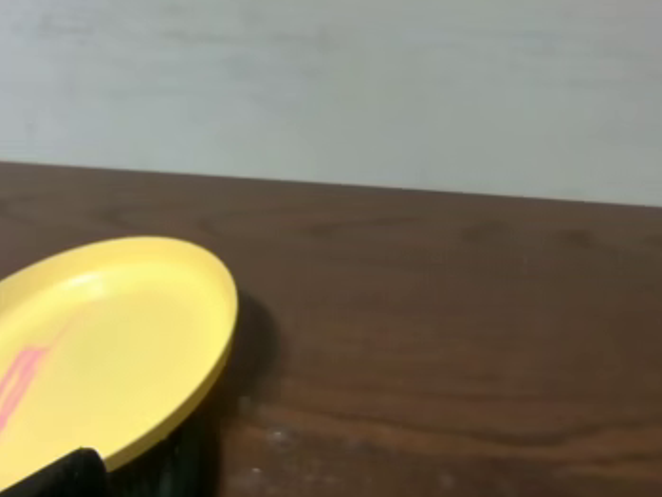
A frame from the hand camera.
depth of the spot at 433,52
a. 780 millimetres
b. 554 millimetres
b. 554 millimetres
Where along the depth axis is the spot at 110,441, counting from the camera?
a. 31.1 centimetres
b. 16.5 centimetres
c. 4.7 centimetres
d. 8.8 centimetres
a. 31.1 centimetres
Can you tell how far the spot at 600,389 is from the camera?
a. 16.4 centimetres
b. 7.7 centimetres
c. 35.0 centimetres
c. 35.0 centimetres
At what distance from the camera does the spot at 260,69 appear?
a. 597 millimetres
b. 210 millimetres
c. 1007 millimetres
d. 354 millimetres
a. 597 millimetres
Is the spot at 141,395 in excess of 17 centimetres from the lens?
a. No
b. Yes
b. Yes
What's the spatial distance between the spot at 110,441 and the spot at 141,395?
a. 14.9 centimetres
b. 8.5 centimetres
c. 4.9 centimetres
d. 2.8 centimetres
d. 2.8 centimetres
